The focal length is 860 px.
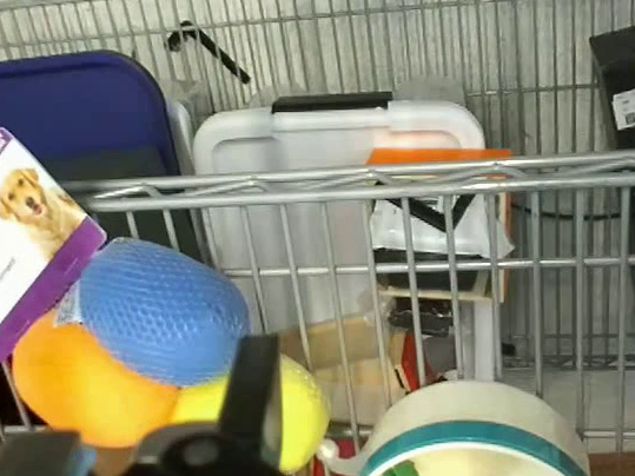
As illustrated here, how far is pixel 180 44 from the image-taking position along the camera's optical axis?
1.06 meters

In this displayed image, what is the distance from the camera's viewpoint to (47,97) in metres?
0.85

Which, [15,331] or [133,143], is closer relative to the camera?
[15,331]

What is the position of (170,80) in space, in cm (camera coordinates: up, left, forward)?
(19.2, 17.9, 107.8)

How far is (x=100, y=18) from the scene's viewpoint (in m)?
1.11

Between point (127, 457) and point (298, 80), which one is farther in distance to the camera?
point (298, 80)

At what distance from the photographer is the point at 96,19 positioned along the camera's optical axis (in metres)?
1.10

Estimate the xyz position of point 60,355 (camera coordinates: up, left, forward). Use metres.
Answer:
(-0.057, 0.123, 0.420)

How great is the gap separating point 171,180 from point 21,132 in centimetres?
48.4

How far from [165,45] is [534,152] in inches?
18.04

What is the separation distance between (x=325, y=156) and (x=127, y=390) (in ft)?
1.48

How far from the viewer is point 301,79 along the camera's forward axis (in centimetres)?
102.5

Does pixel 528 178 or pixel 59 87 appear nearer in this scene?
pixel 528 178

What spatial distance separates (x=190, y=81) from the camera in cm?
106.6

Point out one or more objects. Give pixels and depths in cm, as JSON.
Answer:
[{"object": "white-and-teal bowl", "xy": [481, 425], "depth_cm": 39.4}]

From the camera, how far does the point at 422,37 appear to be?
0.99 m

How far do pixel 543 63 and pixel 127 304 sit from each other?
0.70 meters

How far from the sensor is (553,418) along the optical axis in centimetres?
41.6
